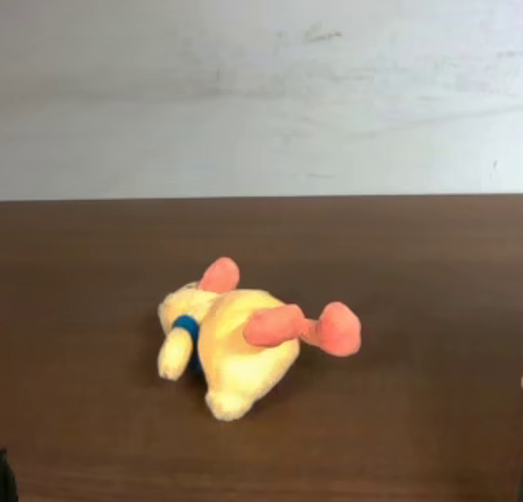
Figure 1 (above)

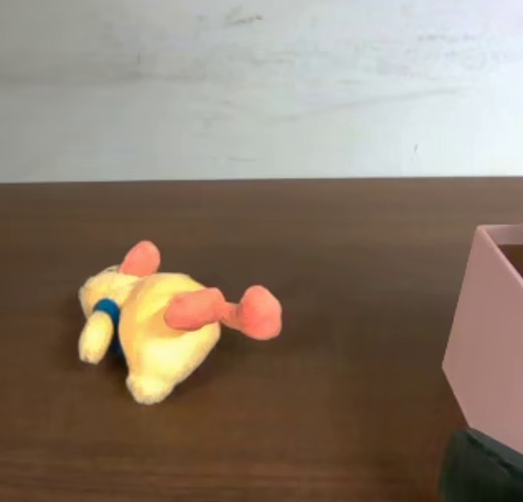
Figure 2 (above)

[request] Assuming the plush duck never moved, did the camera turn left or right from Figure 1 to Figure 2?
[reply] Right
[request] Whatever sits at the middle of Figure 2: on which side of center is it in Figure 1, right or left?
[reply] Right
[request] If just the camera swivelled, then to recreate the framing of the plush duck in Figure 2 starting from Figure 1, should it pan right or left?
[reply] Right
